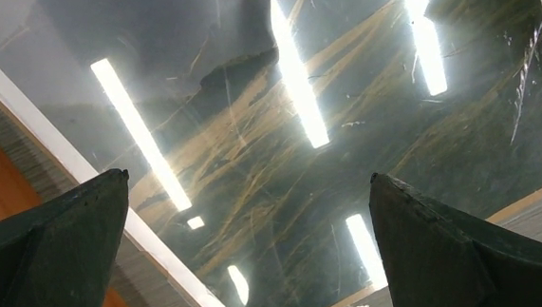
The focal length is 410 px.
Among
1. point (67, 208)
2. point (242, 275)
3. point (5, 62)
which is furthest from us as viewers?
point (242, 275)

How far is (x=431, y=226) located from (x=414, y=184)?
196 mm

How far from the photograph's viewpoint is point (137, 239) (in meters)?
0.269

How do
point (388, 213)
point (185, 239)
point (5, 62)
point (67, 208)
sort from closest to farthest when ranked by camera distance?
point (67, 208) < point (388, 213) < point (5, 62) < point (185, 239)

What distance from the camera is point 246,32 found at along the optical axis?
0.220 m

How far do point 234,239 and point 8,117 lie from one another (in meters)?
0.157

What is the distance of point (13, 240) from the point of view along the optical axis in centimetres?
8.0

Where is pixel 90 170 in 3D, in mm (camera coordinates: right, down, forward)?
(-108, 10, 242)

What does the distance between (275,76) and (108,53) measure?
92 millimetres

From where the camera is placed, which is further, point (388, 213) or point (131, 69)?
point (131, 69)

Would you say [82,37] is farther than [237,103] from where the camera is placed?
No

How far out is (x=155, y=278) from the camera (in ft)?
0.942

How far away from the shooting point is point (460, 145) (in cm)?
27.7

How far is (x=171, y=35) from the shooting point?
0.702 feet

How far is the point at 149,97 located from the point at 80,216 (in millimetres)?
132

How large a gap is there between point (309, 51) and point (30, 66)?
15.1 centimetres

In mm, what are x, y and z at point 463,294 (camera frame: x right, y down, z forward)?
(38, 28, 85)

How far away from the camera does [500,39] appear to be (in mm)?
247

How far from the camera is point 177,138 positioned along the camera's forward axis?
0.793ft

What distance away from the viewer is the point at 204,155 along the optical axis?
249 millimetres

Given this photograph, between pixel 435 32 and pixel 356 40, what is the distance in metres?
0.048

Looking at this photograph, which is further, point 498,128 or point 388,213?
point 498,128

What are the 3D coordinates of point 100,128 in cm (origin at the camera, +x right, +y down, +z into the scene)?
(-9.8, -1.4, 23.1)
